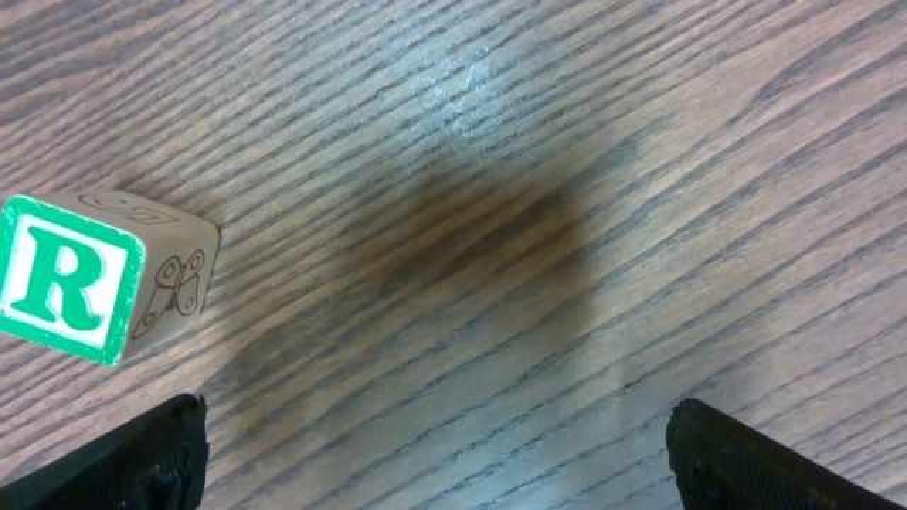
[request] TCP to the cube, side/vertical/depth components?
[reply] 6.9 centimetres to the left, 3.3 centimetres up and 1.2 centimetres forward
